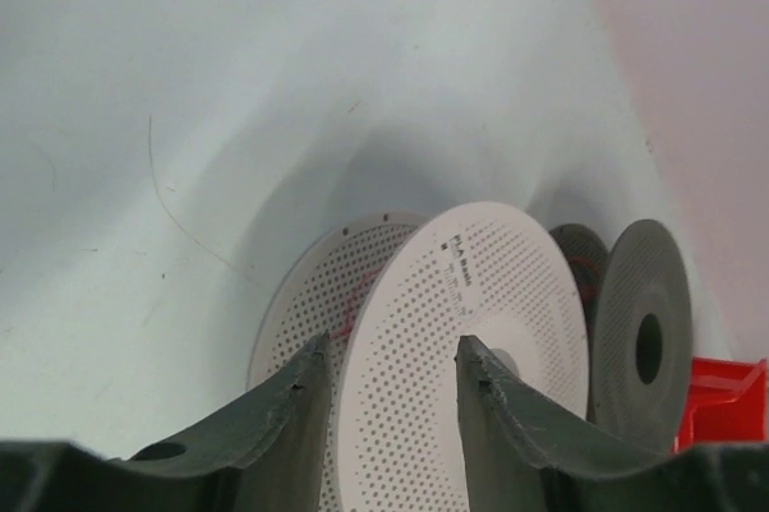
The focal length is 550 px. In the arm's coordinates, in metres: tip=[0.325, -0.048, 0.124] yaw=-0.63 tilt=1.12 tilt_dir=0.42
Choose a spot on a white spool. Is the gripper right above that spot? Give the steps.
White spool: at (418, 395)
Spot straight below the gripper: (200, 332)
Gap right in the picture ≈ 0.064 m
Gap up in the picture ≈ -0.027 m
Picture right, in the arm's axes = (cos(yaw), sin(yaw)) = (cos(-0.63), sin(-0.63)) = (0.808, -0.589)
Picture up, in the arm's axes = (-sin(yaw), cos(yaw)) = (0.589, 0.808)
Move = gap right · picture right + gap up · picture up = 0.064 · (0.808, -0.589) + (-0.027) · (0.589, 0.808) = (0.036, -0.060) m
Target = tip + move = (0.325, -0.048) + (0.036, -0.060) = (0.361, -0.108) m
Length of the move = √(0.036² + (-0.060)²) = 0.070 m
Lined up (within 0.02 m)? 0.070 ≥ 0.02, so no
